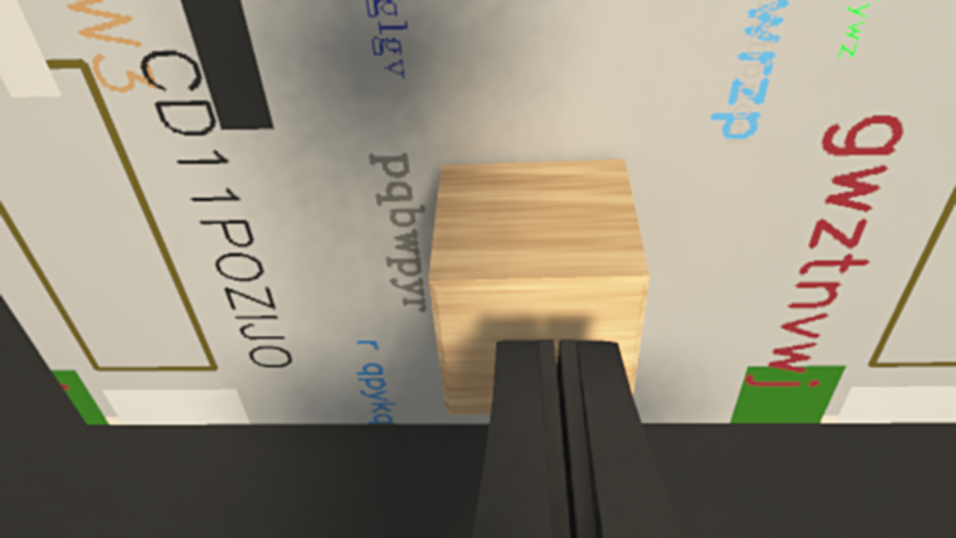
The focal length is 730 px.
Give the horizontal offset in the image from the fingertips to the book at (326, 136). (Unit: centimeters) left: 4.0 cm
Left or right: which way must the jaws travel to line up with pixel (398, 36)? left
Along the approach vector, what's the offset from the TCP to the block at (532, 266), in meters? 0.015 m
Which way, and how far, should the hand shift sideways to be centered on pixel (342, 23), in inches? left: 1.3 in
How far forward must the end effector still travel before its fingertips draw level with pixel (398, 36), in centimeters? 4.6 cm
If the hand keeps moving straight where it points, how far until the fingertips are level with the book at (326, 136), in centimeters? 4.6 cm
